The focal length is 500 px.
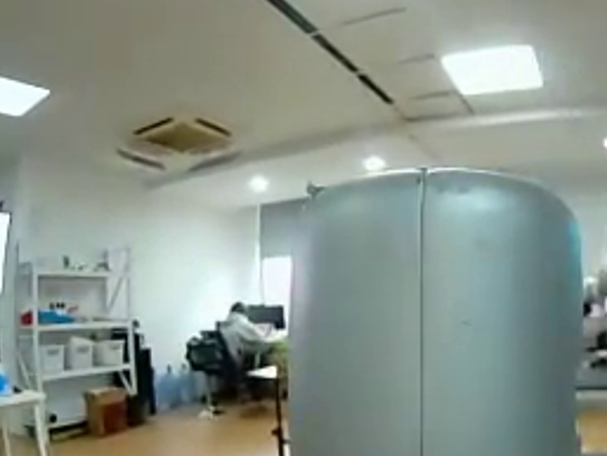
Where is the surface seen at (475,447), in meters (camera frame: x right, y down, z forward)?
(0.024, 0.032, 0.064)

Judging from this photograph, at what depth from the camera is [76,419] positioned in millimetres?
4111

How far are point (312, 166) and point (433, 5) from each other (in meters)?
2.650

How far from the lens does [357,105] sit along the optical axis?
3.894 m

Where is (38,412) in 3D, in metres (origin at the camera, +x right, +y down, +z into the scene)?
(-1.062, 0.620, 1.644)

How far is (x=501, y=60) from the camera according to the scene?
2.952 meters

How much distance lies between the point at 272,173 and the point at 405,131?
157.5 centimetres

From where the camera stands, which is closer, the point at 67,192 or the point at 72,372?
the point at 72,372

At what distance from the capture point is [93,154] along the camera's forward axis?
4.628 m

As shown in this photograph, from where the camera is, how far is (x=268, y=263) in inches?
245.07

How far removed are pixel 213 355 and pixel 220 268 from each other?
1.208m

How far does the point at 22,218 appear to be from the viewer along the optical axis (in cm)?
435.8

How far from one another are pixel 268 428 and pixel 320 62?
3057mm

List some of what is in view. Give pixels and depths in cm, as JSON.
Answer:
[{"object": "single grey probe", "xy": [435, 417], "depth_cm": 6.6}]

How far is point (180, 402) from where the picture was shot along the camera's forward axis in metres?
5.239

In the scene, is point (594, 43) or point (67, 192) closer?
point (594, 43)

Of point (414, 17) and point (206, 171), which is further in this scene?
point (206, 171)

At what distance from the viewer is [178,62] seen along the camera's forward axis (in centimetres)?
313.7
